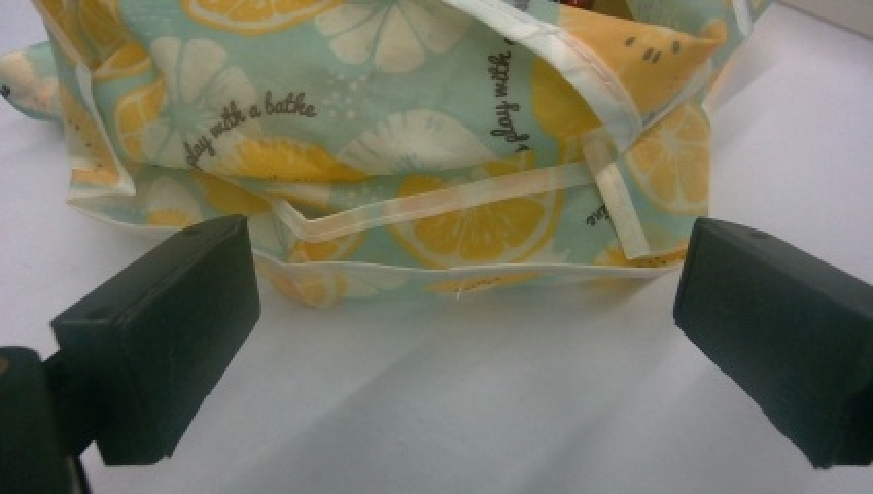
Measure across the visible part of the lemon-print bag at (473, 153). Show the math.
True size ≈ 21.9 cm
Edge pixels: (68, 153), (709, 153)
Size in pixels = 709 - 68 = 641 px
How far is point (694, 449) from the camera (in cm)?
10.6
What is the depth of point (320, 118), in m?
0.11
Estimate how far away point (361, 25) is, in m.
0.11
